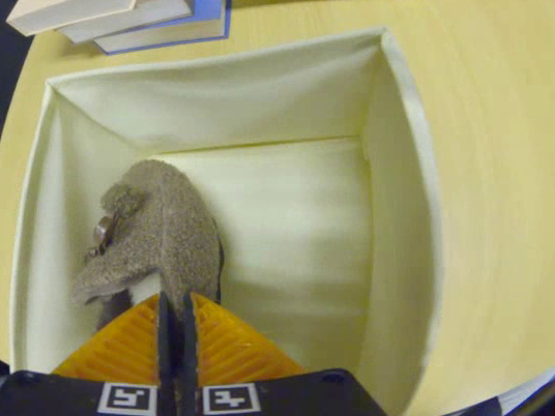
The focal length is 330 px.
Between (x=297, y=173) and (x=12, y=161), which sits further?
(x=12, y=161)

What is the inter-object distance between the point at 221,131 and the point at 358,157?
0.117 meters

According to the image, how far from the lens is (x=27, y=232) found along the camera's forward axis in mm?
142

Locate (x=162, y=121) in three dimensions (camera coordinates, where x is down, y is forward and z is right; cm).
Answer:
(-6.6, 20.7, -7.6)

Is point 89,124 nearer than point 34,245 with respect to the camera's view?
No

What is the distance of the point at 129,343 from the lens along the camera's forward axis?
10.0 centimetres

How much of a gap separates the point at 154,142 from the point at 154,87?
95mm

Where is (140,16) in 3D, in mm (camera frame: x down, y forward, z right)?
(-224, 266, -131)

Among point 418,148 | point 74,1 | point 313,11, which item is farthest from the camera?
point 313,11

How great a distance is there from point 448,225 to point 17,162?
0.487 m

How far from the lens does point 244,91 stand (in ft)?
0.560

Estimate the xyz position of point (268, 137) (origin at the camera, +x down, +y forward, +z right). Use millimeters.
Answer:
(-62, 255, -6)

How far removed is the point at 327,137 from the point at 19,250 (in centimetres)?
23.6

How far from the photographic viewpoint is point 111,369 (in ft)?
0.272

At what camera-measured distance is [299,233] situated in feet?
0.877

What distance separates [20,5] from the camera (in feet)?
0.745

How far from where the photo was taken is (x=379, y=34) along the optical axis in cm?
12.1

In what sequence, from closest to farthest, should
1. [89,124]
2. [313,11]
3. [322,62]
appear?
[322,62] → [89,124] → [313,11]

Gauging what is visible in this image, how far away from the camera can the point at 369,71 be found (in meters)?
0.153

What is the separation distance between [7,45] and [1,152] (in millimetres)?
548

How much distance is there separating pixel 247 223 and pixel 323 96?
0.137 meters

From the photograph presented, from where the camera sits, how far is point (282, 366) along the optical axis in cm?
9.6

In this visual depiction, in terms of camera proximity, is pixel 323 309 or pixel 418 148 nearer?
pixel 418 148
